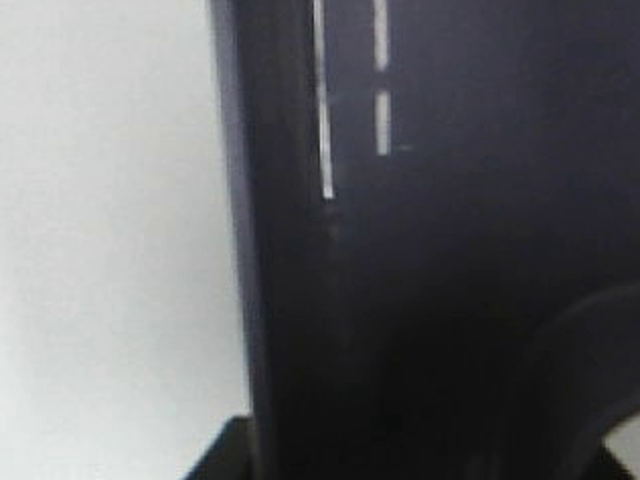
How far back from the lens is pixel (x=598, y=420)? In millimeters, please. 108 millimeters
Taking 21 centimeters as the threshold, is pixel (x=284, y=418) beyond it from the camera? No
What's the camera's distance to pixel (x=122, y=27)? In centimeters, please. 13.7 centimeters
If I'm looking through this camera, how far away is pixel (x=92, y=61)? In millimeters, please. 140 millimeters
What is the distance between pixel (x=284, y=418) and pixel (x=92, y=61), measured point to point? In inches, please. 2.3 inches
